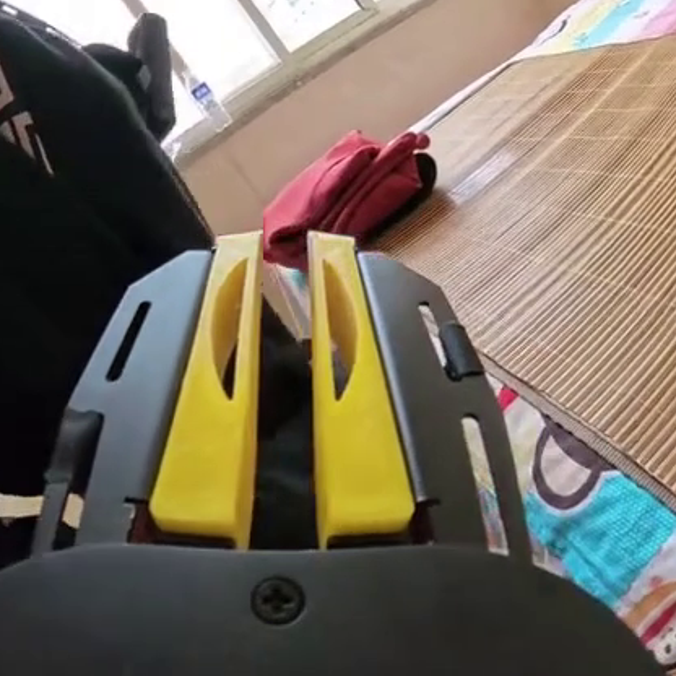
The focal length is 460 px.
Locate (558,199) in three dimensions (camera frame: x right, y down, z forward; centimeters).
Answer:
(32.4, -18.7, 60.5)

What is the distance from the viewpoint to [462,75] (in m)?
1.632

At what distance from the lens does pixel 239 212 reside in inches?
63.91

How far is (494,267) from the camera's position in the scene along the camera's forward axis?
58.8 cm

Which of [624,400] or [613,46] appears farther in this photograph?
[613,46]

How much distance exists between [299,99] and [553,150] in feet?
3.712

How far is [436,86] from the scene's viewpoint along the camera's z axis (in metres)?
1.628

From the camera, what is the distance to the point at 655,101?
1.990ft

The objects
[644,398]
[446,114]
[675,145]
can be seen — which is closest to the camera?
[644,398]

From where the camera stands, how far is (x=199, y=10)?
1.440 metres

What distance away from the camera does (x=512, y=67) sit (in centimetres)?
113.6

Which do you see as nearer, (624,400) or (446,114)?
(624,400)

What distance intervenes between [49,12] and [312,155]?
4.091 feet

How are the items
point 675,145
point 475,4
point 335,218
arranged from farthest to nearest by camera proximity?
point 475,4 > point 335,218 > point 675,145

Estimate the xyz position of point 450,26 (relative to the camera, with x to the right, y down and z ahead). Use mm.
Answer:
(505, -1233, 1561)

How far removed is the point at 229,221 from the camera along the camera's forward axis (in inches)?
64.02

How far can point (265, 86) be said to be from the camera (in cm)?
154.0

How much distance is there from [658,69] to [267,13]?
150.3 cm

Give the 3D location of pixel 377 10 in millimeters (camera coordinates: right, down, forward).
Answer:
(209, -1345, 1592)

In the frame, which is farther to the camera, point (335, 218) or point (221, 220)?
point (221, 220)

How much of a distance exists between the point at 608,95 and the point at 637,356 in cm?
63.7

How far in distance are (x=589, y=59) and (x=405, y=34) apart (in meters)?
0.919

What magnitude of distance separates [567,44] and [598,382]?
1.133 m
